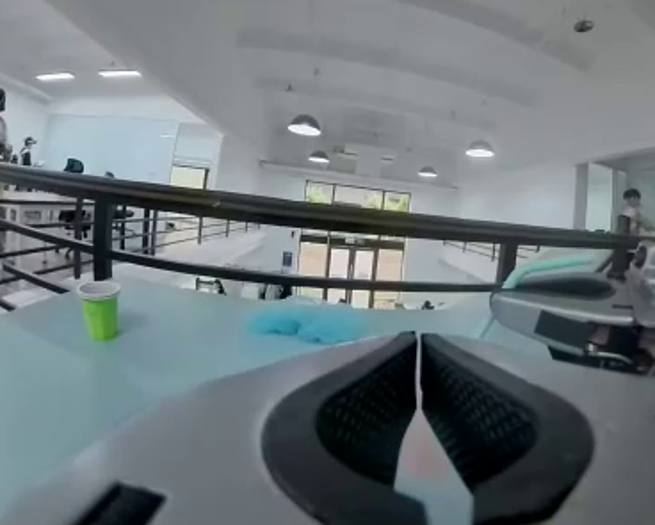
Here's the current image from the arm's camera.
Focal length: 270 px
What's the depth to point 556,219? 365 cm
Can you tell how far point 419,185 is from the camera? 618 cm
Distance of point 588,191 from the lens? 341 cm
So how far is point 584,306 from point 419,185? 667 cm
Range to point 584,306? 12 cm
